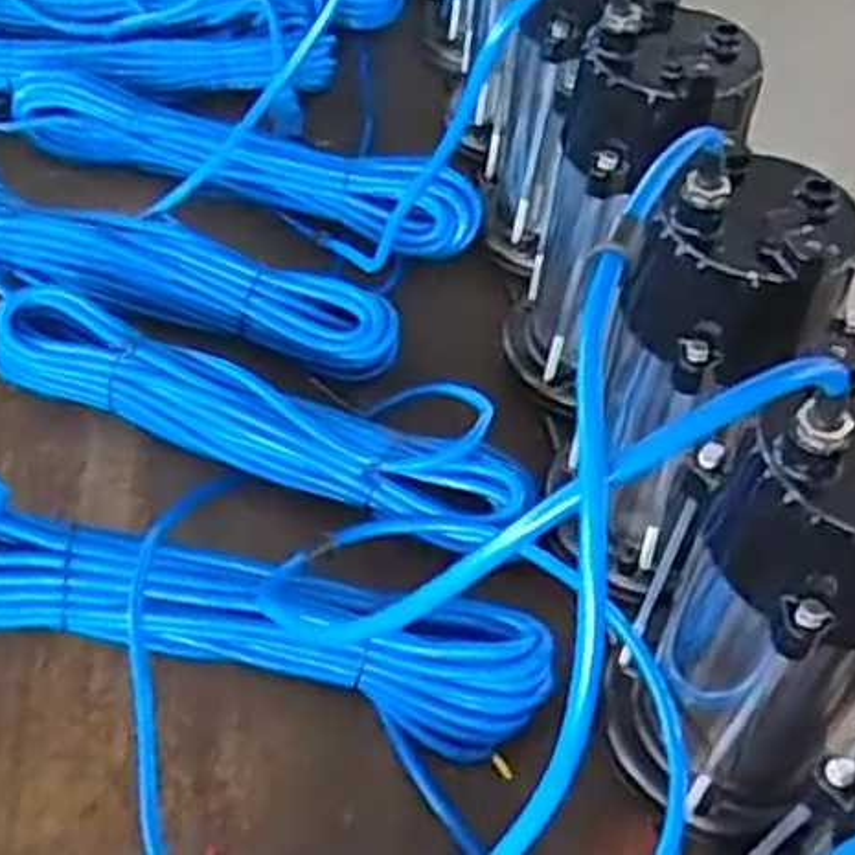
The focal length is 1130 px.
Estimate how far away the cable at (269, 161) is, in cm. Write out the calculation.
Edge pixels: (11, 107), (480, 223)
Real size: about 34.9 cm
Apparent size = sqrt((480 - 11)^2 + (223 - 107)^2) = 483 px
Depth = focal length * real size / apparent size = 1130 * 34.9 / 483 = 81.7 cm
